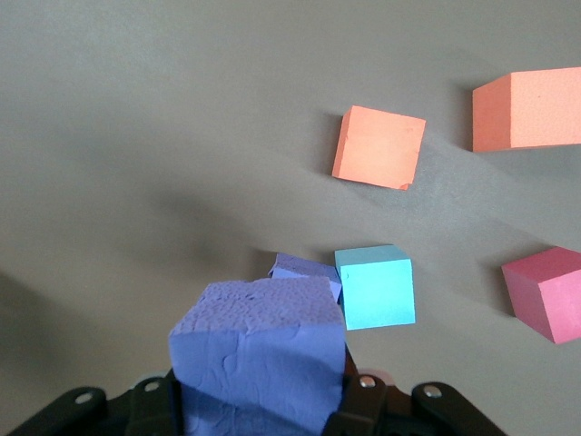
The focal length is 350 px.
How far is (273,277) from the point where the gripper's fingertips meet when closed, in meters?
0.140

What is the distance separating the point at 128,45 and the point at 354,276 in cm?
30.3

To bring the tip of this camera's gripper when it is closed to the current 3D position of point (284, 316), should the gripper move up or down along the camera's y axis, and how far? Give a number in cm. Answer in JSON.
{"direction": "up", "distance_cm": 2.4}

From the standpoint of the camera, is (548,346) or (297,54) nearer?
(297,54)

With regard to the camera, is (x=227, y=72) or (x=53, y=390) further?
(x=53, y=390)

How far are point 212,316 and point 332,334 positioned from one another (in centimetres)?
4.6

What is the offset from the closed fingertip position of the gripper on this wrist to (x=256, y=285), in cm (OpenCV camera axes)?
(-0.7, -2.7, 0.9)

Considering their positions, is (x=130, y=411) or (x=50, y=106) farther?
(x=50, y=106)

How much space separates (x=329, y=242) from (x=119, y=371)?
26.8cm

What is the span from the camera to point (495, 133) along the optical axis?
0.300 m

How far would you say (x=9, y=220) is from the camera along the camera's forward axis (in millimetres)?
359

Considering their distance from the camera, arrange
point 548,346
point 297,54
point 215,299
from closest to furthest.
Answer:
point 215,299, point 297,54, point 548,346

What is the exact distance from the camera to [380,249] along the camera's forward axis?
339 mm

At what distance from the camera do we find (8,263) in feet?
1.200

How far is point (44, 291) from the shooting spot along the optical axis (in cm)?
36.9

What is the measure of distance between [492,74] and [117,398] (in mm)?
382

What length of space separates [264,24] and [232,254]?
22.4cm

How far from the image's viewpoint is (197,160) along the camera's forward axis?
1.139ft

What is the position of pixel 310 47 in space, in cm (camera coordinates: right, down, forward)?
(1.6, -16.2, 33.1)

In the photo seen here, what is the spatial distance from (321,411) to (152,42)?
35.0 centimetres

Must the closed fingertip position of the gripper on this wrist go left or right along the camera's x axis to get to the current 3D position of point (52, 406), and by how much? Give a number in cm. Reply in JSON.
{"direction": "left", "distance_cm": 6.0}

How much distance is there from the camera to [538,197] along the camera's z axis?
13.51 inches

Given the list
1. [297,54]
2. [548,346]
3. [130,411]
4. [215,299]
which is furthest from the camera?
[548,346]

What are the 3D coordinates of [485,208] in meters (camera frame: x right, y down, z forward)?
(0.191, -0.011, 0.346)

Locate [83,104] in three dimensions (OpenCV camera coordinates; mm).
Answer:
(-206, -113, 342)

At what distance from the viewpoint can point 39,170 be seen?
35.1 centimetres

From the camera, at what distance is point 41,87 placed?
340mm
